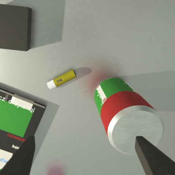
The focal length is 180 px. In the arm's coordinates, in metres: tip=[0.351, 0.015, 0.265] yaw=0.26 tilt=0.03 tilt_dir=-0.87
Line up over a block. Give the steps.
Block: pixel (13, 27)
Going straight down, the gripper lands at: (73, 69)
Error right in the picture ~ -0.087 m
Error up in the picture ~ 0.069 m
Picture right, in the arm's axes = (cos(yaw), sin(yaw)) = (cos(0.26), sin(0.26)) = (0.966, 0.257)
Picture up, in the arm's axes = (-sin(yaw), cos(yaw)) = (-0.257, 0.966)
Move = error right * picture right + error up * picture up = -0.087 * (0.966, 0.257) + 0.069 * (-0.257, 0.966) = (-0.102, 0.044) m
New position = tip + move = (0.351, 0.015) + (-0.102, 0.044) = (0.249, 0.059) m
Distance to move = sqrt((-0.102)**2 + 0.044**2) = 0.111 m
Lined up to begin with (within 0.02 m)? 0.111 >= 0.02, so no
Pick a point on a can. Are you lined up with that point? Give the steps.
Can: pixel (126, 115)
Going straight down, the gripper lands at: (73, 69)
Error right in the picture ~ 0.055 m
Error up in the picture ~ -0.024 m
Picture right, in the arm's axes = (cos(yaw), sin(yaw)) = (cos(0.26), sin(0.26)) = (0.966, 0.257)
Picture up, in the arm's axes = (-sin(yaw), cos(yaw)) = (-0.257, 0.966)
Move = error right * picture right + error up * picture up = 0.055 * (0.966, 0.257) + (-0.024) * (-0.257, 0.966) = (0.059, -0.009) m
New position = tip + move = (0.351, 0.015) + (0.059, -0.009) = (0.410, 0.006) m
Distance to move = sqrt(0.059**2 + (-0.009)**2) = 0.060 m
Lined up (within 0.02 m)? 0.060 >= 0.02, so no
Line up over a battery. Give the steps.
Battery: pixel (61, 80)
Going straight down, the gripper lands at: (73, 69)
Error right in the picture ~ -0.020 m
Error up in the picture ~ -0.014 m
Picture right, in the arm's axes = (cos(yaw), sin(yaw)) = (cos(0.26), sin(0.26)) = (0.966, 0.257)
Picture up, in the arm's axes = (-sin(yaw), cos(yaw)) = (-0.257, 0.966)
Move = error right * picture right + error up * picture up = -0.020 * (0.966, 0.257) + (-0.014) * (-0.257, 0.966) = (-0.016, -0.019) m
New position = tip + move = (0.351, 0.015) + (-0.016, -0.019) = (0.335, -0.004) m
Distance to move = sqrt((-0.016)**2 + (-0.019)**2) = 0.025 m
Lined up to begin with (within 0.02 m)? 0.025 >= 0.02, so no
